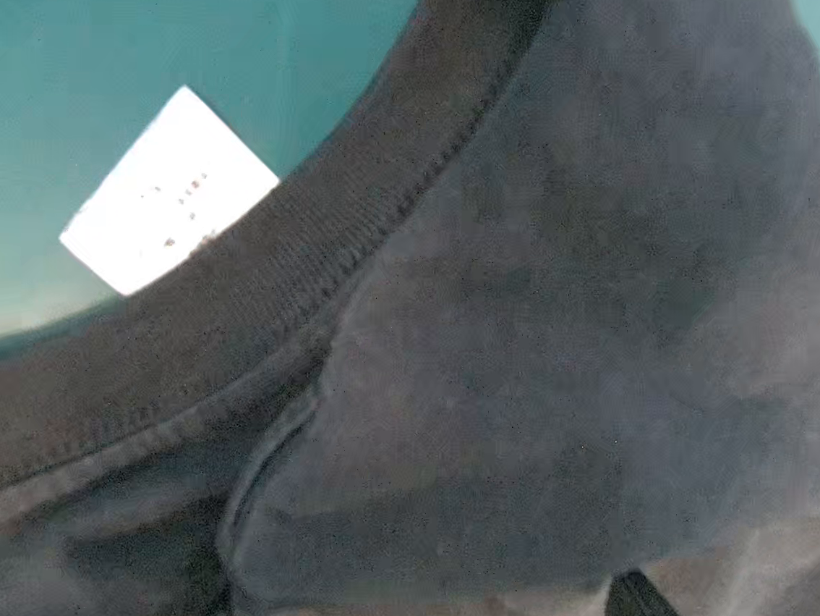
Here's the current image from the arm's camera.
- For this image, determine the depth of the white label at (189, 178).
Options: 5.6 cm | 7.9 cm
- 7.9 cm
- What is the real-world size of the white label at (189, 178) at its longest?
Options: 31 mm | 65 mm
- 31 mm
